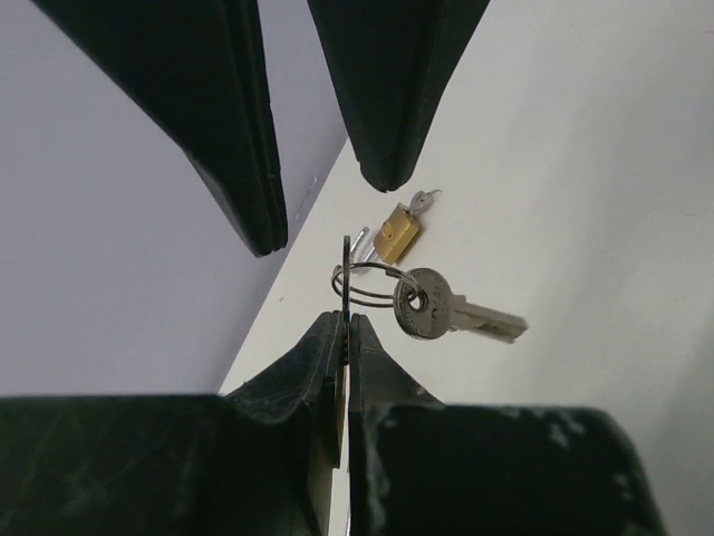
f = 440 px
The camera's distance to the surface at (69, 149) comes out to 22 inches.
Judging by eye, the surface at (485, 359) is 9 inches from the camera.
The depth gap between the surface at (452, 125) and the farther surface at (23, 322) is 8 inches.
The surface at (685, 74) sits 8 inches from the camera.
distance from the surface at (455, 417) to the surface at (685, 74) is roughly 10 inches
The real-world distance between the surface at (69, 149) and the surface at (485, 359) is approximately 23 inches.
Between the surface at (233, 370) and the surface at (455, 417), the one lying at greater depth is the surface at (233, 370).
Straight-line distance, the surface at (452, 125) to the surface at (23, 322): 24 inches.
